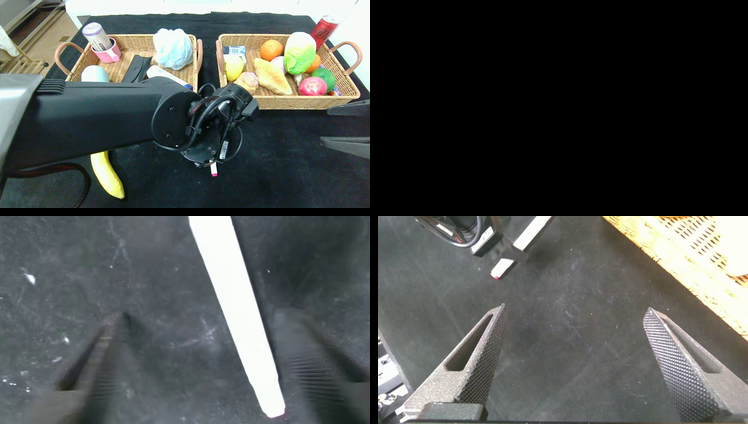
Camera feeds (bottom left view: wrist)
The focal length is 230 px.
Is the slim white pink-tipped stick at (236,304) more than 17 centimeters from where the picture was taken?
no
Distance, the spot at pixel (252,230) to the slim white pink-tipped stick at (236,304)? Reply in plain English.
The real-world distance between the spot at pixel (252,230) and the slim white pink-tipped stick at (236,304) is approximately 3.5 centimeters.
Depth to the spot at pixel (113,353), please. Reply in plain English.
The spot at pixel (113,353) appears at a camera distance of 10.1 centimeters.
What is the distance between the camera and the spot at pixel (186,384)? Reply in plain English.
The camera sees the spot at pixel (186,384) at a depth of 13.8 centimeters.
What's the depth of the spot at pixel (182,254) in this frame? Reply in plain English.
In this image, the depth of the spot at pixel (182,254) is roughly 10.7 centimeters.
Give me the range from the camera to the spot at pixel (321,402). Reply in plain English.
From the viewpoint of this photo, the spot at pixel (321,402) is 8.7 centimeters away.
